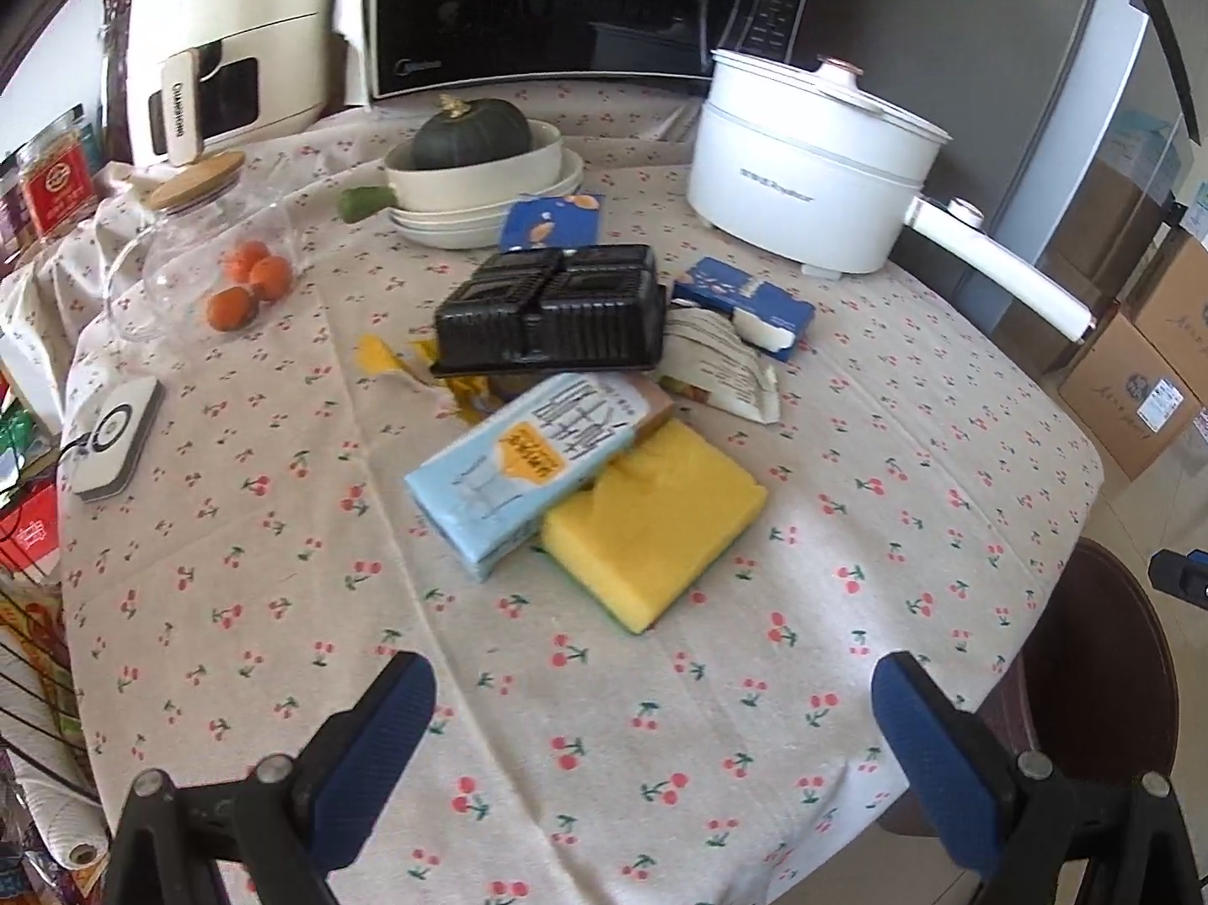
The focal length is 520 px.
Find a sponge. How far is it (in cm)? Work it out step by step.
Position in the image: (666, 503)
Edge pixels: (603, 469), (705, 568)
Apparent size = sqrt((705 - 603)^2 + (568 - 469)^2) = 142 px
True size ≈ 6.2 cm
Distance = focal length * true size / apparent size = 520 * 6.2 / 142 = 22.7 cm
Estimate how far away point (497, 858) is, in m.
0.155
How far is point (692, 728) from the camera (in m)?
0.197
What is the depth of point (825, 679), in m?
0.218
